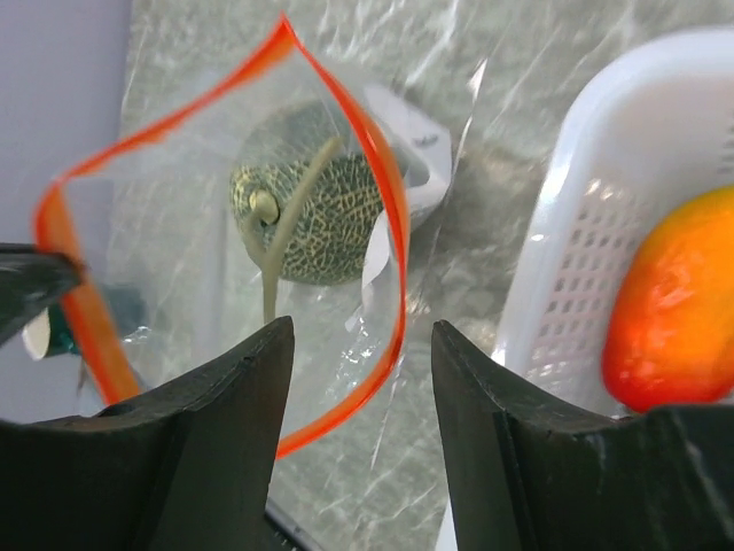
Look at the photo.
If you want to line up with the orange-red tomato seen at [669, 350], is it a left or a right move? Answer in JSON.

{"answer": "right"}

How far in the gripper's pointing direction does the orange-red tomato seen at [669, 350] lie beyond the fingertips? Answer in millimeters. Answer in JSON.

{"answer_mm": 18}

